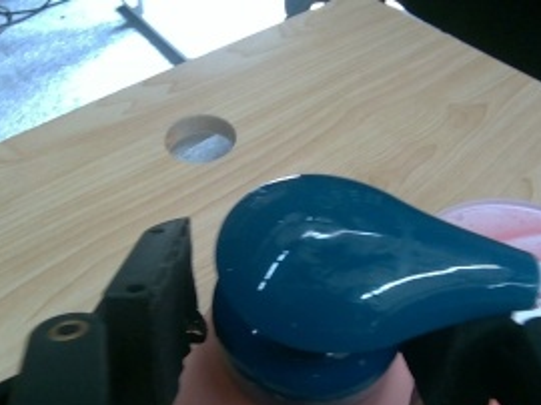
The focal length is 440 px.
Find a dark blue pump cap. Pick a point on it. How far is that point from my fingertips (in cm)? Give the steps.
Where the fingertips would meet: pixel (285, 269), depth ≈ 11.4 cm
Dark blue pump cap: pixel (353, 275), depth ≈ 7.5 cm
Forward = object depth - fingertip depth = 7.5 - 11.4 = -3.9 cm
Right of the fingertips ≈ 0.9 cm
Down from the fingertips ≈ -0.1 cm
Straight-line distance = √(forward² + right² + down²) = √((-3.9)² + 0.9² + (-0.1)²) = 4.0 cm
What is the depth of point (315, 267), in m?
0.076
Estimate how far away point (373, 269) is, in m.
0.075
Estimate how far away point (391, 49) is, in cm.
37.0
